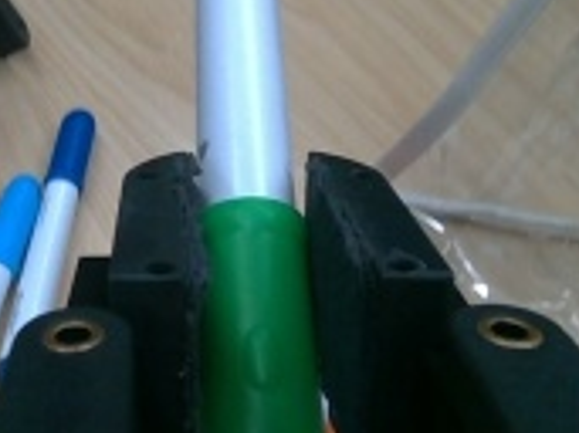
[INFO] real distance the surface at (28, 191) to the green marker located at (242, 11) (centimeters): 17.8
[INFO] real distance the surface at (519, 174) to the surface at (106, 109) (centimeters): 21.4
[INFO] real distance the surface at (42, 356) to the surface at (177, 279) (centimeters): 1.6
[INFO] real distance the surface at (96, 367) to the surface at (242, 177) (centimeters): 5.0
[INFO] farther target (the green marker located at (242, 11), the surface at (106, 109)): surface at (106, 109)
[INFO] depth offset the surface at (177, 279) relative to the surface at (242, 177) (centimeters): -3.4
